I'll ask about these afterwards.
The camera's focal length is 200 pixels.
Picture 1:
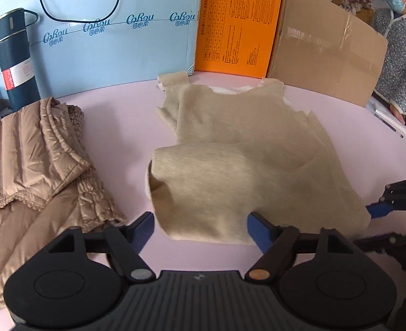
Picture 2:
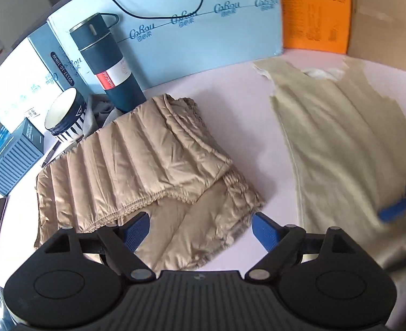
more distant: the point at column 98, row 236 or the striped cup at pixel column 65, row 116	the striped cup at pixel column 65, row 116
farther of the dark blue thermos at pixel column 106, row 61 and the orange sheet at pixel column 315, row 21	the orange sheet
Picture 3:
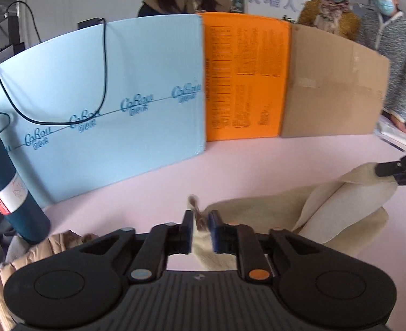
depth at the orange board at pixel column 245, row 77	15.5 inches
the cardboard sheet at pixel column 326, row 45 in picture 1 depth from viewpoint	15.8 inches
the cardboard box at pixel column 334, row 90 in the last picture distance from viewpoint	16.2 inches
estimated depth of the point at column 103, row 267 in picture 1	2.4 inches
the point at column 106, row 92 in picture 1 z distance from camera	14.2 inches
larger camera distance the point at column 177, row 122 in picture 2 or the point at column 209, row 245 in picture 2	the point at column 177, row 122 in picture 2
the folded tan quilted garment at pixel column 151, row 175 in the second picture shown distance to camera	10.3 inches
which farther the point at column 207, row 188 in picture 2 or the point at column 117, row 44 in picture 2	the point at column 117, row 44 in picture 2
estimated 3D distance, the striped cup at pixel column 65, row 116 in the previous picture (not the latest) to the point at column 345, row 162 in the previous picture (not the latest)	20.3 inches
